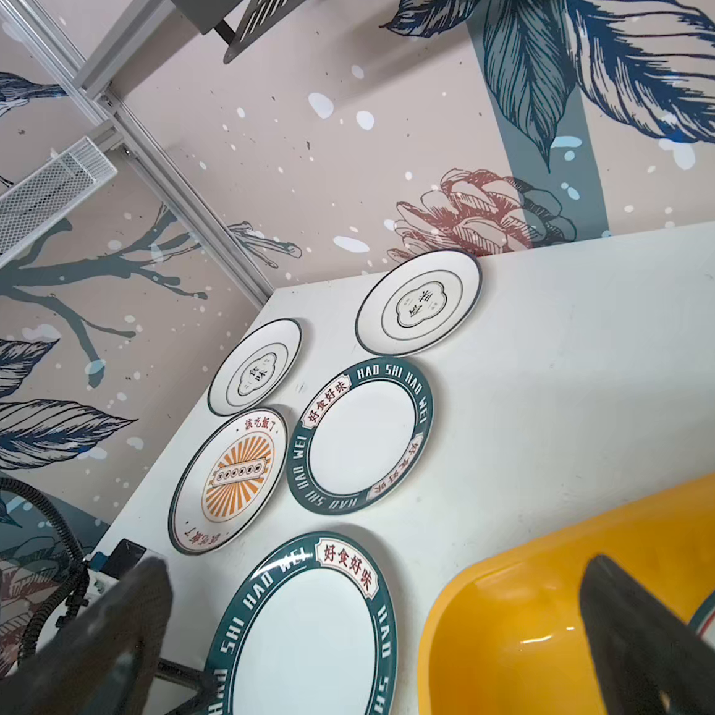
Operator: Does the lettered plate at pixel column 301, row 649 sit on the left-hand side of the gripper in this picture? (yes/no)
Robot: Yes.
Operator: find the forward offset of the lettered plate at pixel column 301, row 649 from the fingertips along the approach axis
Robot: 13.7 centimeters.
